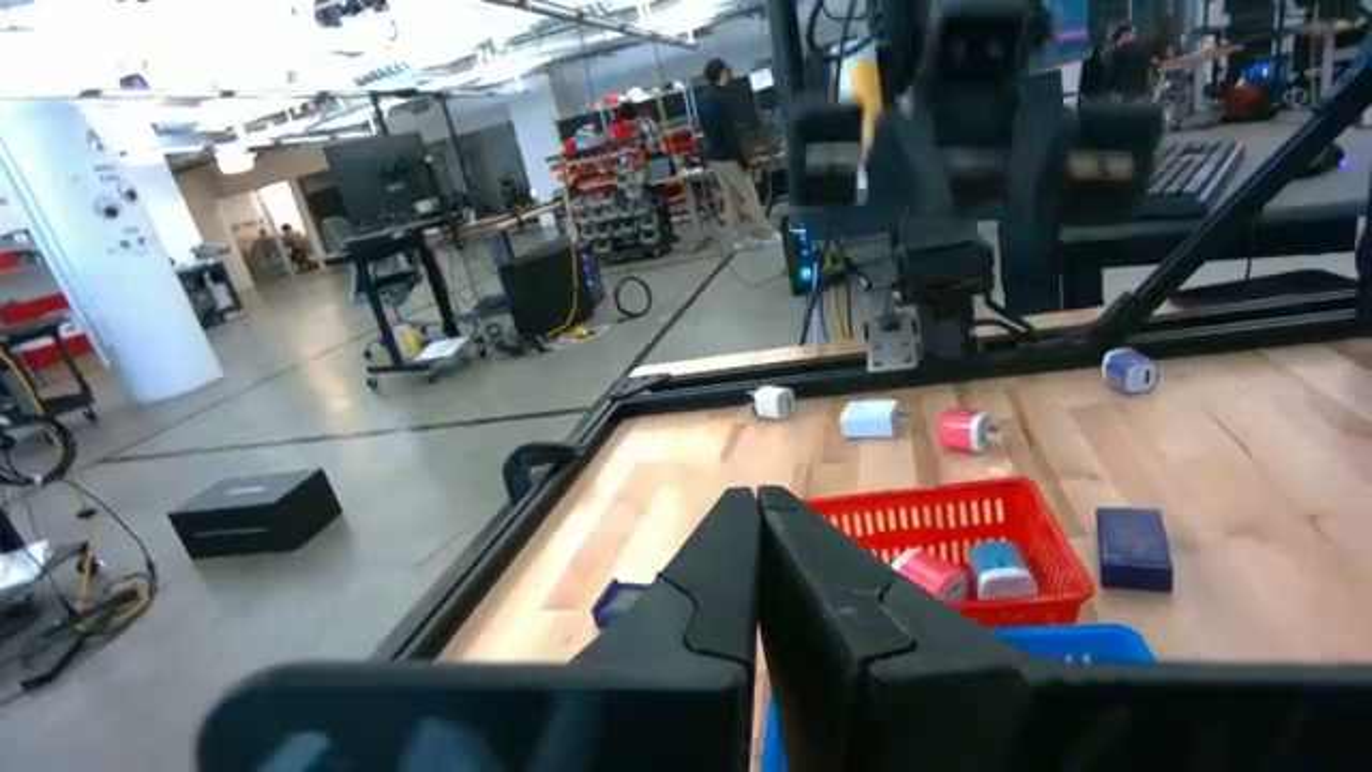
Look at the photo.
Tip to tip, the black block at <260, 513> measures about 62.1cm.
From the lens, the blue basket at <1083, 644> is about 29.4cm away.
